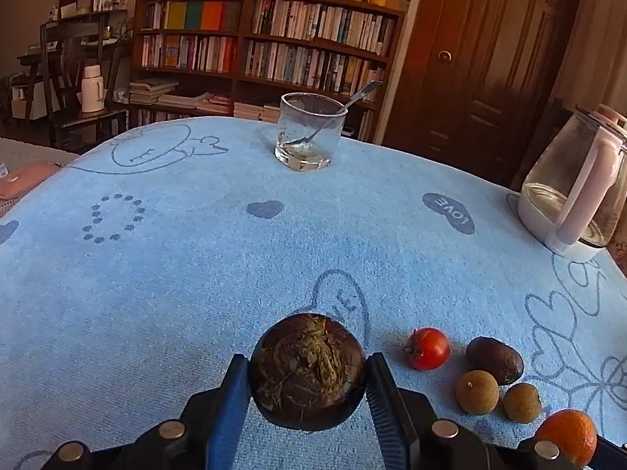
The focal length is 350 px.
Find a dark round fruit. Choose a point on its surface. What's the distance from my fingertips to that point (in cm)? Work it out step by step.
Where the fingertips would meet: pixel (307, 363), depth: about 13.1 cm
Dark round fruit: pixel (308, 371), depth: about 10.6 cm
Forward = object depth - fingertip depth = 10.6 - 13.1 = -2.5 cm
Right of the fingertips: about 0.0 cm
Down from the fingertips: about -0.4 cm
Straight-line distance = sqrt(forward^2 + right^2 + down^2) = sqrt((-2.5)^2 + 0.0^2 + (-0.4)^2) = 2.5 cm
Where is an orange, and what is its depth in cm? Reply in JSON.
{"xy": [568, 436], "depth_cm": 12.3}
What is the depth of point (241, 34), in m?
1.569
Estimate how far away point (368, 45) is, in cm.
146.6
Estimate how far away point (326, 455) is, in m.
0.156
